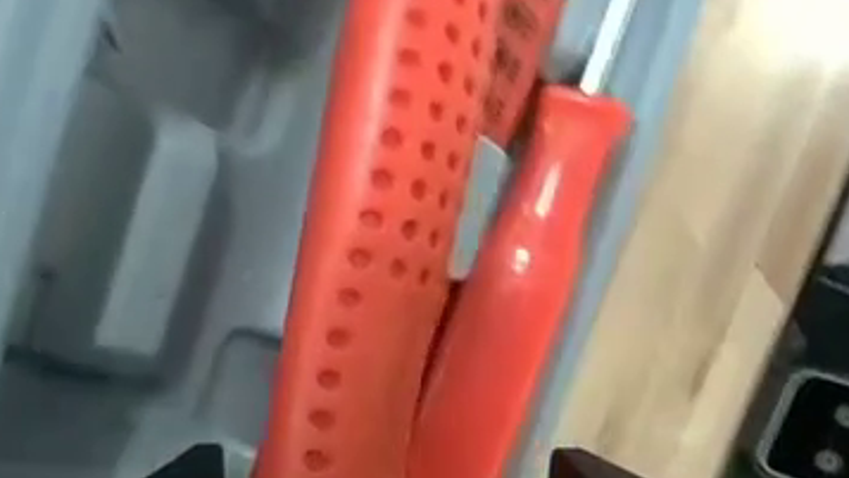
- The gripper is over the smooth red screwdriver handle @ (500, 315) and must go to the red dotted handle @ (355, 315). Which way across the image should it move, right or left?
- Left
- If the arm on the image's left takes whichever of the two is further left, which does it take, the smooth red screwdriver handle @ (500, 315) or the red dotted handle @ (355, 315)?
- The red dotted handle
